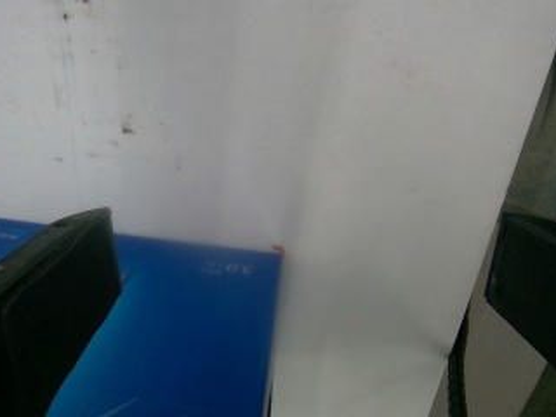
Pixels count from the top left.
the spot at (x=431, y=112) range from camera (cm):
24
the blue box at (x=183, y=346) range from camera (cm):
18
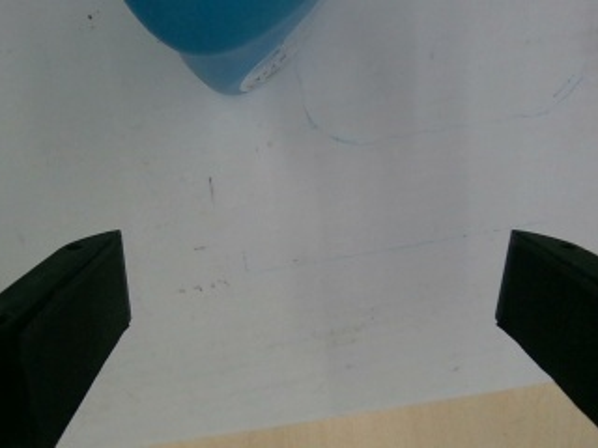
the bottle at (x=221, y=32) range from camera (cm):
10
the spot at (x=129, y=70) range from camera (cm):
23
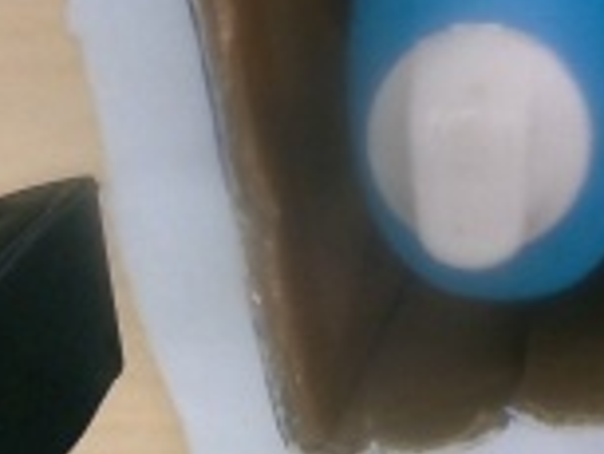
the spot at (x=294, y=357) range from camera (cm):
18
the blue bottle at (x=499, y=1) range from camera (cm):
13
